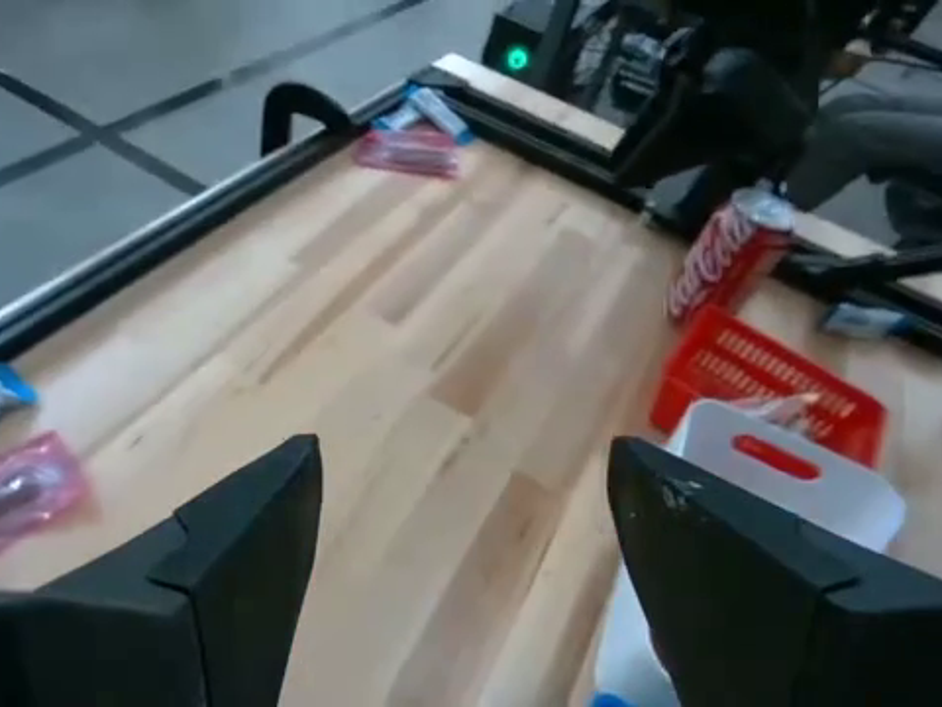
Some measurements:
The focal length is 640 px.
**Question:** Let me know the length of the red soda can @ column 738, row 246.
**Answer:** 12.4 centimetres

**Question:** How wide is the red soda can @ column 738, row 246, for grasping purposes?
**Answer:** 5.9 centimetres

